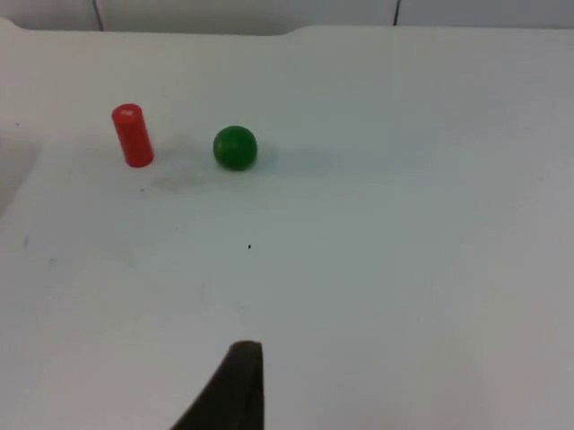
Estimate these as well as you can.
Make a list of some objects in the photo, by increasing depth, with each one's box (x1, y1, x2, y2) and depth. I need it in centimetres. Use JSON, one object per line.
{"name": "red cylinder", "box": [112, 104, 153, 168], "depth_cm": 51.7}
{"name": "green ball", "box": [213, 125, 257, 171], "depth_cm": 52.9}

